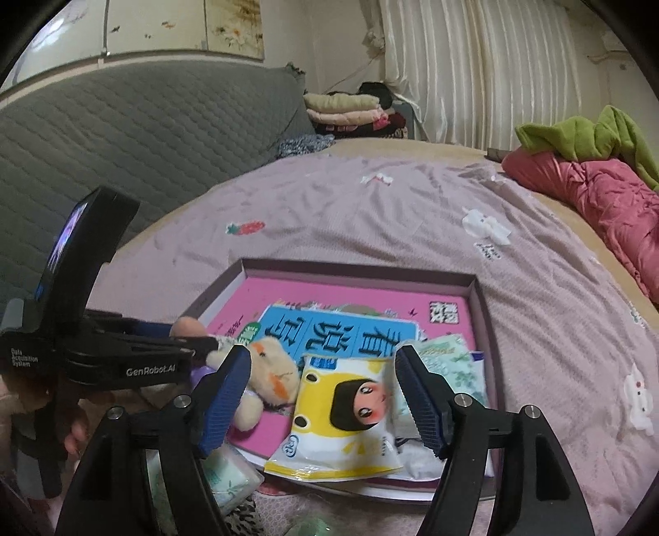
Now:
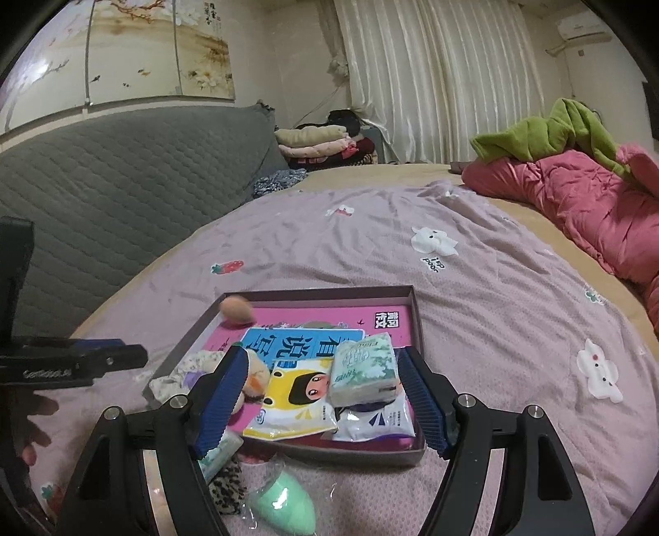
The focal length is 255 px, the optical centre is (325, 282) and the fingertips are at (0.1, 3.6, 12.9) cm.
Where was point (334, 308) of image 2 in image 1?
[378, 290]
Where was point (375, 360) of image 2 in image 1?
[457, 378]
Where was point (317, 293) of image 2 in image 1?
[358, 269]
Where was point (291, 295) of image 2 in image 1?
[324, 268]
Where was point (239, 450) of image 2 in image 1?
[257, 488]
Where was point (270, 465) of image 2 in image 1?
[296, 502]
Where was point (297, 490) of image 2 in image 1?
out of view
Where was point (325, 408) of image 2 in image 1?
[386, 439]
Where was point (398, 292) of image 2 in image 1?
[457, 280]
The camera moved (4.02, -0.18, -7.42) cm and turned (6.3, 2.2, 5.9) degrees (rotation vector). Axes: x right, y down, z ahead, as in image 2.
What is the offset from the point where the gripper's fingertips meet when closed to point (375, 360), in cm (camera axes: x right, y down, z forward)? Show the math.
Match in image 1: (457, 378)
Lens distortion: too large to triangulate
Depth ≈ 20.2 cm
Right of the camera ≈ 4.1 cm
Down from the camera ≈ 6.5 cm
Offset = (right, down, depth) − fingertips = (4.1, 6.5, 20.2) − (0.1, 3.6, 12.9) = (4.0, 2.9, 7.3) cm
Between the fingers? no
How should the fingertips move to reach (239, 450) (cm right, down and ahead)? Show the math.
Match in image 1: (257, 488)
Lens distortion: too large to triangulate
Depth ≈ 19.6 cm
Right of the camera ≈ -8.2 cm
Down from the camera ≈ 16.1 cm
Offset = (right, down, depth) − fingertips = (-8.2, 16.1, 19.6) − (0.1, 3.6, 12.9) = (-8.3, 12.5, 6.7) cm
Between the fingers? no
